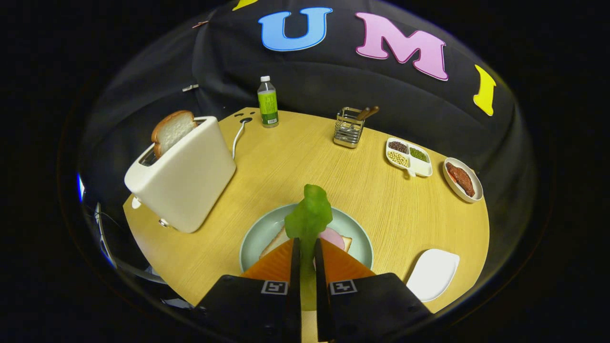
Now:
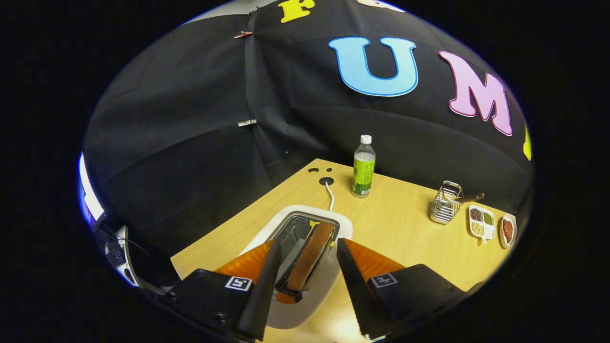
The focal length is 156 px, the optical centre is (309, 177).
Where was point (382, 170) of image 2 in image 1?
[298, 109]
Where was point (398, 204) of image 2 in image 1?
[302, 132]
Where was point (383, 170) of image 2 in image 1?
[299, 109]
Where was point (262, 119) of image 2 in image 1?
[203, 83]
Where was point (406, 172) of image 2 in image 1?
[321, 111]
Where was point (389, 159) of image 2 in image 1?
[305, 100]
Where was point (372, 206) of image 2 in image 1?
[276, 133]
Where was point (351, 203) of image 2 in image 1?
[258, 132]
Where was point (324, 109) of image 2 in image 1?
[249, 67]
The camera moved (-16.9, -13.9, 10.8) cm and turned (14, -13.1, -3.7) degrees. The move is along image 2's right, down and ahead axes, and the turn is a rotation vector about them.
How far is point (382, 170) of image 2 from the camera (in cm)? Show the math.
Match in image 1: (298, 109)
Lens distortion: too large to triangulate
Depth by eye ≈ 59.5 cm
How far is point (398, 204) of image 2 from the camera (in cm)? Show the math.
Match in image 1: (302, 132)
Lens distortion: too large to triangulate
Depth by eye ≈ 41.9 cm
